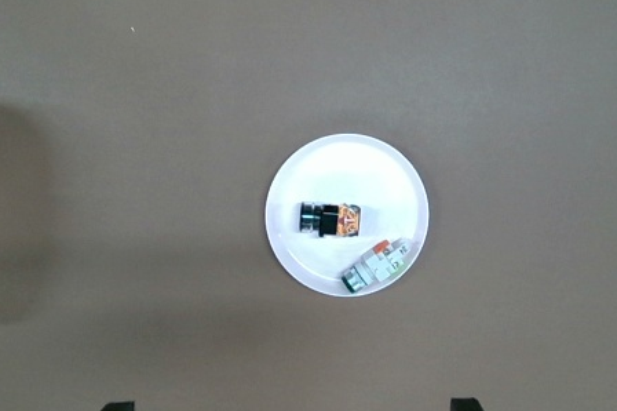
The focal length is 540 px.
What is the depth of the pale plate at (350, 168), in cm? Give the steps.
True span ≈ 18.5 cm
Opposite edges: (265, 215), (427, 215)
Span in the image = 427 - 265 = 162 px
Depth = focal length * true span / span in the image = 540 * 18.5 / 162 = 61.7 cm
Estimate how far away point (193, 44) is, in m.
0.599
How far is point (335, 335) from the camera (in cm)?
63.5
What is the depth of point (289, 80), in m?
0.605
